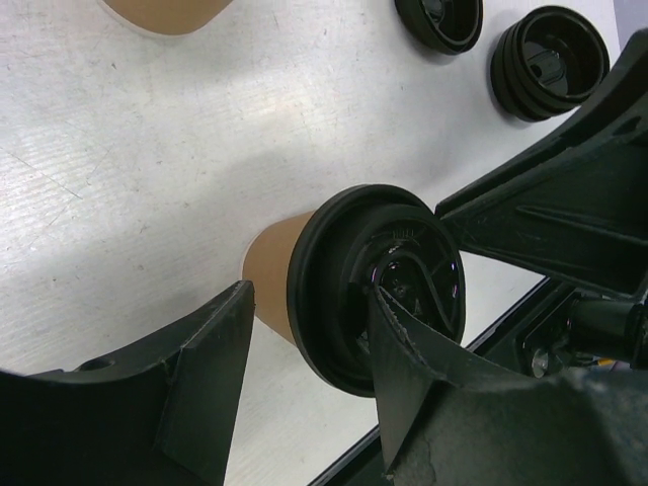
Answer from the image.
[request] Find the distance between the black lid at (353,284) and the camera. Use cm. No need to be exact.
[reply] 15 cm
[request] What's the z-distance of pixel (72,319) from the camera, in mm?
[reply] 184 mm
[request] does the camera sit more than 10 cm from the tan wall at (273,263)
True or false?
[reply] True
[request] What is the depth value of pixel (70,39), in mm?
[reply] 180 mm
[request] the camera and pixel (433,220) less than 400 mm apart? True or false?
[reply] True
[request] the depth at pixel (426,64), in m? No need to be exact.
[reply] 0.31 m
